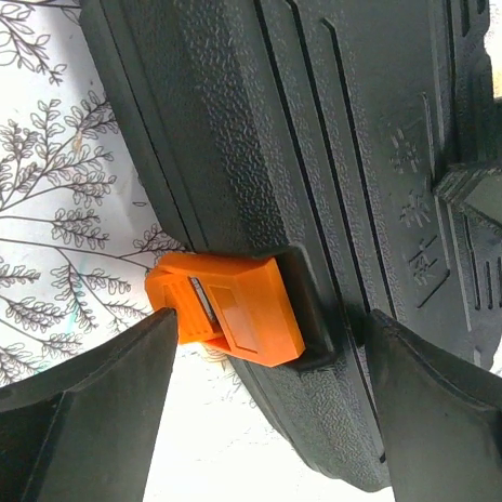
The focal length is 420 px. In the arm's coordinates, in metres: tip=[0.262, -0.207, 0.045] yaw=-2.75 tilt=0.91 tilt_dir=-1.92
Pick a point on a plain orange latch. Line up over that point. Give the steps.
Plain orange latch: at (232, 305)
Where the gripper would land: (268, 317)
Offset right in the picture ≈ -0.021 m
Offset up in the picture ≈ 0.012 m
Picture right, in the arm's axes = (cos(yaw), sin(yaw)) = (cos(-2.75), sin(-2.75)) = (-0.924, -0.382)
Picture up, in the arm's axes = (-sin(yaw), cos(yaw)) = (0.382, -0.924)
Move = offset right * picture right + offset up * picture up = -0.021 * (-0.924, -0.382) + 0.012 * (0.382, -0.924) = (0.024, -0.003) m
Goal = tip + move = (0.262, -0.207) + (0.024, -0.003) = (0.286, -0.210) m
Length of the move = sqrt(0.024^2 + (-0.003)^2) = 0.024 m
Already lined up (within 0.02 m)? 0.024 >= 0.02, so no
